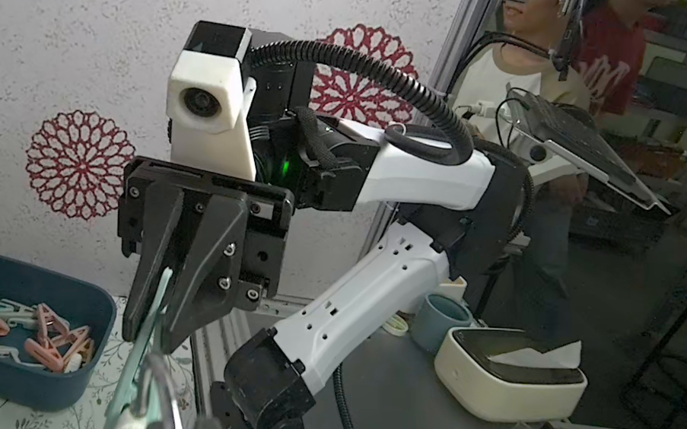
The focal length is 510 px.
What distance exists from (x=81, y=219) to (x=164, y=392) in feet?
2.40

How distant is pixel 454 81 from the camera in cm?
83.4

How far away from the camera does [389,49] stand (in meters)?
0.79

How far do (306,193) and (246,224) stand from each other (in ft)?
0.28

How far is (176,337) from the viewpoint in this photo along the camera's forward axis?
0.801 feet

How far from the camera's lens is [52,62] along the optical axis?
61.3 cm

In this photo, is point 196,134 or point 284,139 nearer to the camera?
point 196,134

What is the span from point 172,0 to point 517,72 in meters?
0.50

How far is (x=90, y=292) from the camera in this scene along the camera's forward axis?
0.64m

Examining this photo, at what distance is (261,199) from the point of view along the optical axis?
0.29 metres

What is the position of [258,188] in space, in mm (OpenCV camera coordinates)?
(-50, -14, 294)

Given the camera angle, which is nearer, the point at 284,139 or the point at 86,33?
the point at 284,139

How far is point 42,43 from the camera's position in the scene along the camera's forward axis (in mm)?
597

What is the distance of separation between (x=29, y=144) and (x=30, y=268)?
0.554 ft

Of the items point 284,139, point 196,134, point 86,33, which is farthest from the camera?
point 86,33

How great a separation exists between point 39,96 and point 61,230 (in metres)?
0.20

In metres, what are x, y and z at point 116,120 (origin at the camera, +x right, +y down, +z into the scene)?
(-0.328, -0.126, 0.680)

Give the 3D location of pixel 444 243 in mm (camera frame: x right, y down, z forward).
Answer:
(89, 23, 550)

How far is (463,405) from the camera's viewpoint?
2.815 ft

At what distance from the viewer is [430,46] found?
814mm

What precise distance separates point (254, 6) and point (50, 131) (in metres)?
0.34

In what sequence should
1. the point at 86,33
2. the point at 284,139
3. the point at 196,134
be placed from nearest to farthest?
1. the point at 196,134
2. the point at 284,139
3. the point at 86,33
